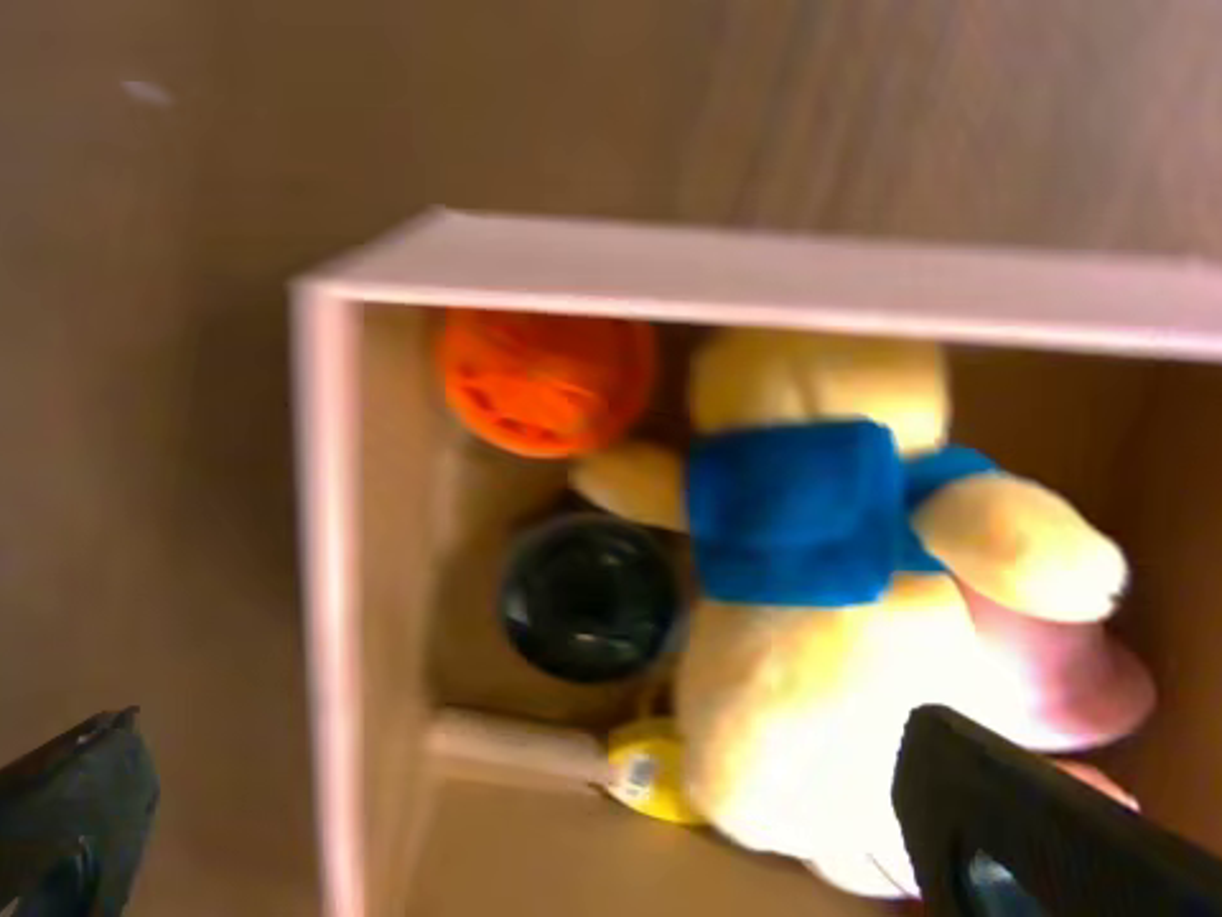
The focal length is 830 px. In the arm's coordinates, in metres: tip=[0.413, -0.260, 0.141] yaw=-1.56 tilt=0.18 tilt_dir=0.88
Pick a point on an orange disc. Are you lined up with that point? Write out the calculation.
Orange disc: at (546, 373)
Spot straight below the gripper: (591, 455)
Gap right in the picture ≈ -0.011 m
Gap up in the picture ≈ 0.020 m
Picture right, in the arm's axes = (cos(yaw), sin(yaw)) = (cos(-1.56), sin(-1.56)) = (0.011, -1.000)
Picture up, in the arm's axes = (-sin(yaw), cos(yaw)) = (1.000, 0.011)
Move = gap right * picture right + gap up * picture up = -0.011 * (0.011, -1.000) + 0.020 * (1.000, 0.011) = (0.020, 0.011) m
New position = tip + move = (0.413, -0.260) + (0.020, 0.011) = (0.433, -0.249) m
Length of the move = sqrt(0.020^2 + 0.011^2) = 0.023 m
Lined up (within 0.02 m)? 0.023 >= 0.02, so no
